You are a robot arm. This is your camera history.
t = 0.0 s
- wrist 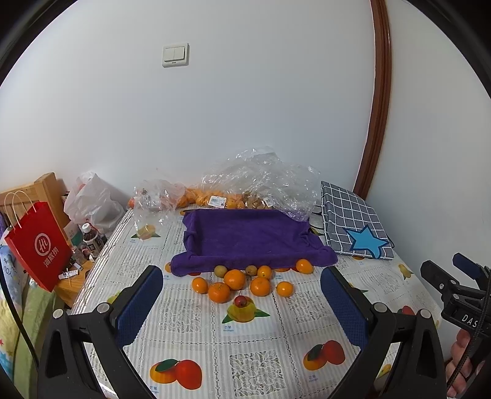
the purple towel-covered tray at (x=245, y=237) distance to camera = 50.9 cm
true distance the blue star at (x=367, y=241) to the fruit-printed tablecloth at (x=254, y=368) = 48.1 cm
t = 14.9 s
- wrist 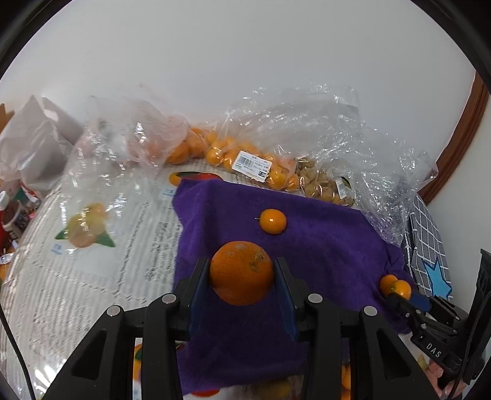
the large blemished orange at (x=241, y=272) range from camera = 10.0 cm
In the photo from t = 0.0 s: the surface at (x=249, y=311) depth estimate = 30.6 cm
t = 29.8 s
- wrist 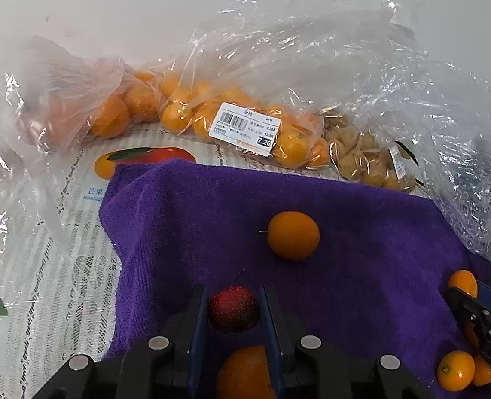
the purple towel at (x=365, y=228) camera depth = 20.8 cm
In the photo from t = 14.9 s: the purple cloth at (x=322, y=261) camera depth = 22.7 cm
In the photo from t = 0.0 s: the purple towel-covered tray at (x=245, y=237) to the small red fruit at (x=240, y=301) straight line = 21.6 cm
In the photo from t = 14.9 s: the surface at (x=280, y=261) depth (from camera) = 10.7 cm
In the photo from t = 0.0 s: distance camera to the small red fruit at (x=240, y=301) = 31.0 cm
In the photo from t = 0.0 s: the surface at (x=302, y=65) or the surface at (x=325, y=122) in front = the surface at (x=302, y=65)
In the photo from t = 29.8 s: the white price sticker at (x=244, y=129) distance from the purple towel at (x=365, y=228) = 13.6 cm
